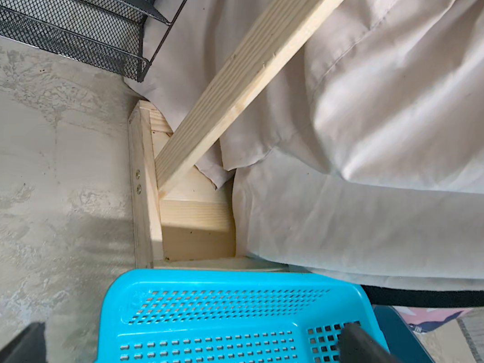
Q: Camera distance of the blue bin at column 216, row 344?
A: 36.7 cm
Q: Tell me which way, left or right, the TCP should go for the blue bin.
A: Right
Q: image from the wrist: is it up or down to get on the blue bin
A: Down
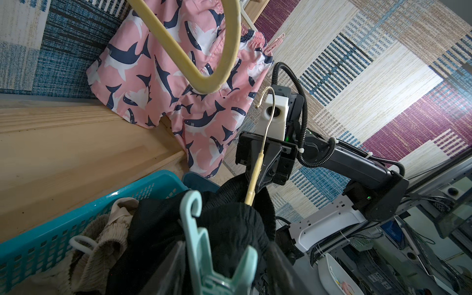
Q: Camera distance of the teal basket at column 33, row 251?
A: 18.3 cm
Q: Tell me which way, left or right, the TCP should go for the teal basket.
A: Left
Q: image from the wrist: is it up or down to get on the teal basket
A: Down
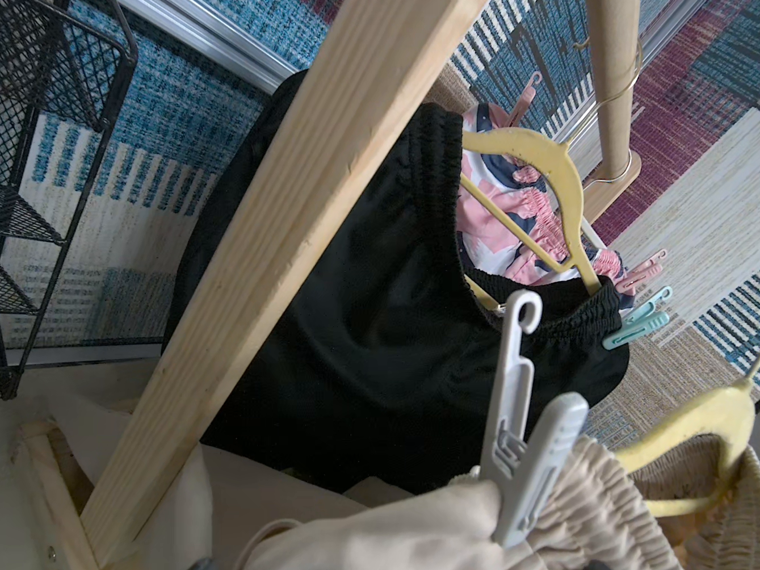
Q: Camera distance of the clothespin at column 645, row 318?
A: 35.2 cm
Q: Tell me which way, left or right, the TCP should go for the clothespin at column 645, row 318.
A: Right
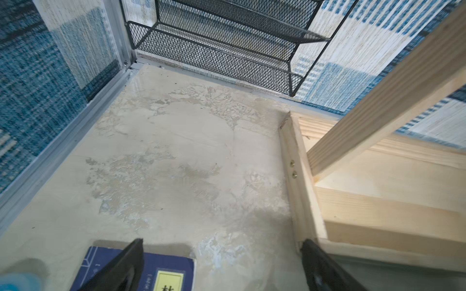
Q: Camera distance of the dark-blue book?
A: 19.0 cm
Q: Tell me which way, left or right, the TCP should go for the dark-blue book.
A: Left
